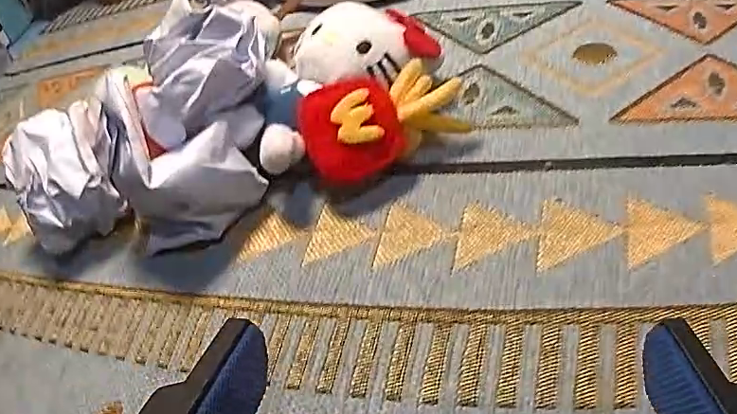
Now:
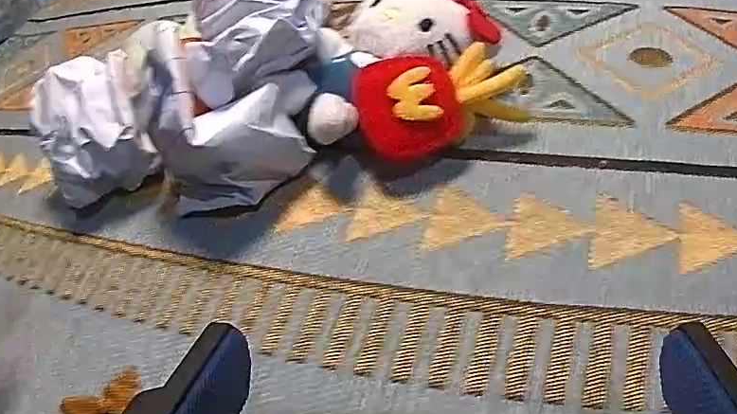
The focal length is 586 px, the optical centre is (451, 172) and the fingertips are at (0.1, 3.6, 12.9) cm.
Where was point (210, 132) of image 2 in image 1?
[164, 174]
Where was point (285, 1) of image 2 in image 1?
[226, 40]
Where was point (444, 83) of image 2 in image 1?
[384, 103]
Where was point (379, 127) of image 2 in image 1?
[325, 152]
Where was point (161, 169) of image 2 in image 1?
[130, 211]
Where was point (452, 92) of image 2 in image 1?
[392, 111]
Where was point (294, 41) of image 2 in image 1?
[237, 77]
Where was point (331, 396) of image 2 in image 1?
out of view
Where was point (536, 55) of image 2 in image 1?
[481, 63]
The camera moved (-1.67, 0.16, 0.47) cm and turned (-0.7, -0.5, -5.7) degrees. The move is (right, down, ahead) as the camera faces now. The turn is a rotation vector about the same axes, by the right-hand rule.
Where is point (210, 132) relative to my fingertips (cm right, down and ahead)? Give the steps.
Same point in image 1: (164, 174)
Lens distortion: too large to triangulate
Estimated depth ≈ 17.2 cm
Right of the camera ≈ -7.5 cm
Down from the camera ≈ -1.2 cm
From the fingertips = (right, down, depth) - fingertips = (-7.5, -1.2, 17.2) - (0.1, 3.6, 12.9) = (-7.6, -4.8, 4.3) cm
Is that point where the fingertips would close? no
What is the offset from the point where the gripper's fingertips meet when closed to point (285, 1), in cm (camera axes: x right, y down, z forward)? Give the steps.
Same point in image 1: (226, 40)
Lens distortion: too large to triangulate
Estimated depth ≈ 19.7 cm
Right of the camera ≈ -5.9 cm
Down from the camera ≈ -6.1 cm
From the fingertips = (right, down, depth) - fingertips = (-5.9, -6.1, 19.7) - (0.1, 3.6, 12.9) = (-6.0, -9.7, 6.8) cm
Is that point where the fingertips would close? no
